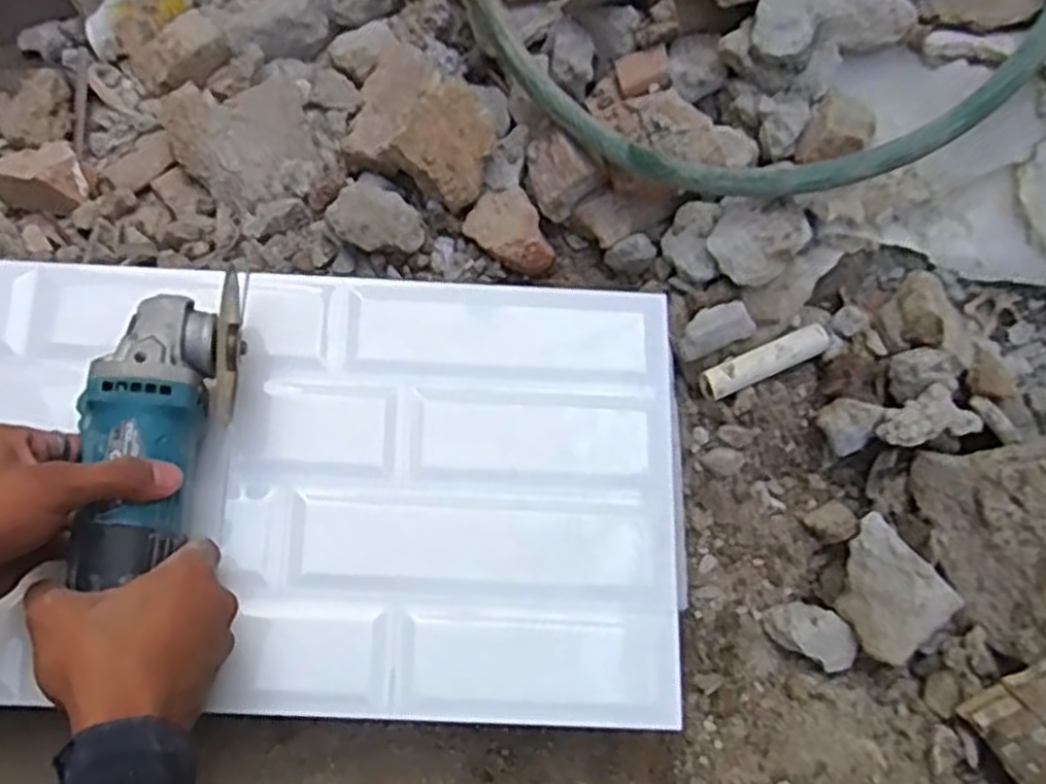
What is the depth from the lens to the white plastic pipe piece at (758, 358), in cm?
59.2
